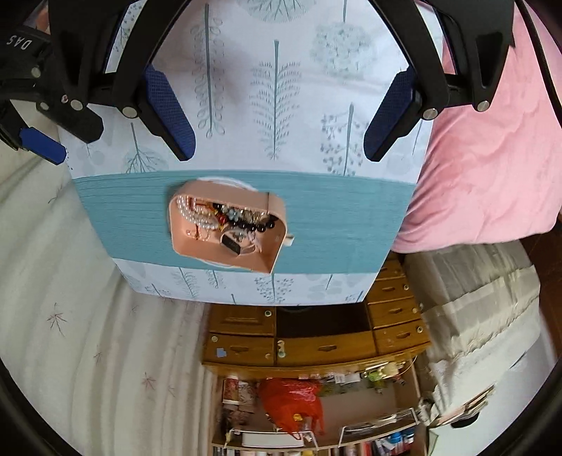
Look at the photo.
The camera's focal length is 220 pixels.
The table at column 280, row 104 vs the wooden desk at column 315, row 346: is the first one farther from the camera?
No.
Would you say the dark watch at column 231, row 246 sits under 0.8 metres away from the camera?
Yes.
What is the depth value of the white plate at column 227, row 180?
0.31 metres.
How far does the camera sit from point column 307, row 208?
0.35 metres.
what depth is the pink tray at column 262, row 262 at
0.38 metres.
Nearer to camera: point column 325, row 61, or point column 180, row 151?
Point column 180, row 151.
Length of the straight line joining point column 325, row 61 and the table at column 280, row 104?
0.08 metres.
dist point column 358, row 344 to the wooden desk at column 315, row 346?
0.22 metres.
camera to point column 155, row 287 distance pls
0.49 metres.
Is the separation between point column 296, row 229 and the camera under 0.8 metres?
Yes.
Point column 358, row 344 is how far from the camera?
0.88 metres.
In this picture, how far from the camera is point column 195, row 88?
0.22 metres.
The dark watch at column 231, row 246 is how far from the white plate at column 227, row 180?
0.12 metres.
